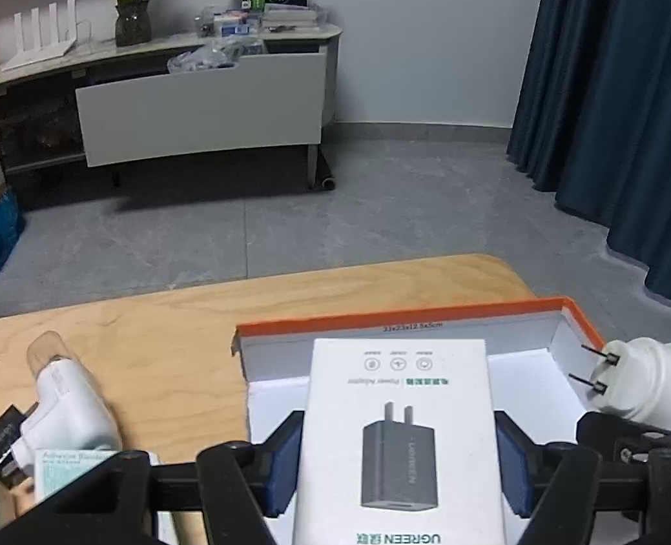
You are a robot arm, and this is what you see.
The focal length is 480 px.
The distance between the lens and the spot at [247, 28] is 114.5 centimeters.
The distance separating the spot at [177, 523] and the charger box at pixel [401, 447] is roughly 17.5 centimeters.
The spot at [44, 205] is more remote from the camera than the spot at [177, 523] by 108.8 centimeters.
